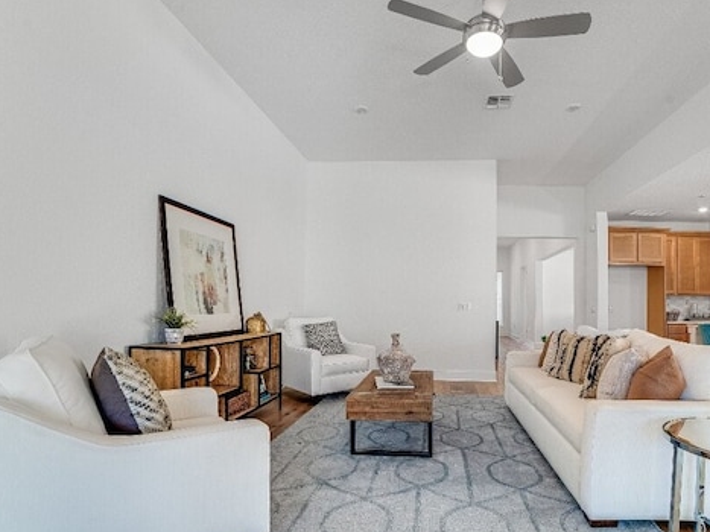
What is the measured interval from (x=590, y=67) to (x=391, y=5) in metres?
2.03

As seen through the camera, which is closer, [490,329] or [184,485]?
[184,485]

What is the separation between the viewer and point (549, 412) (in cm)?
277

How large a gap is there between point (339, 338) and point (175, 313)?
2552 mm

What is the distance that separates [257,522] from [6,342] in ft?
4.51

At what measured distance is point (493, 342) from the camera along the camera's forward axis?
5.88 m

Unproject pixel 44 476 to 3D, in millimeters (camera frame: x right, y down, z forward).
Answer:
(-943, 652, 1451)

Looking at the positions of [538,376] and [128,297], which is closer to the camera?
[128,297]

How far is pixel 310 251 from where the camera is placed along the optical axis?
21.0ft

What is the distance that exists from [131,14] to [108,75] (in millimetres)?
481

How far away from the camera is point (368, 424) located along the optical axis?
3.87m

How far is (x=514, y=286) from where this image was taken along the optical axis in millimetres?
12718

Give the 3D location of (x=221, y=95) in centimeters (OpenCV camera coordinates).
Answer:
(-112, -146, 406)

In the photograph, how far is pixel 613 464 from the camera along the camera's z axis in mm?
1985

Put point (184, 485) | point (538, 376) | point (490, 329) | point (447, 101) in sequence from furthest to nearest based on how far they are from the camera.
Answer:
point (490, 329) > point (447, 101) > point (538, 376) > point (184, 485)

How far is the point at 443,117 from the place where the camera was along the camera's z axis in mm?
4712

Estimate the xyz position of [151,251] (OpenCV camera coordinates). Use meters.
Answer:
(-1.35, -0.09, 3.18)

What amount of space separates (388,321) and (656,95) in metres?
3.99

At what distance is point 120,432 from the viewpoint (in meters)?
1.79

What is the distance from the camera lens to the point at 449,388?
5.38 meters

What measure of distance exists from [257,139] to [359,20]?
6.57ft

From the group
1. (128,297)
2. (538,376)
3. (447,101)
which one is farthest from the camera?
(447,101)

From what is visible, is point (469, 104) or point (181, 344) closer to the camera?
point (181, 344)
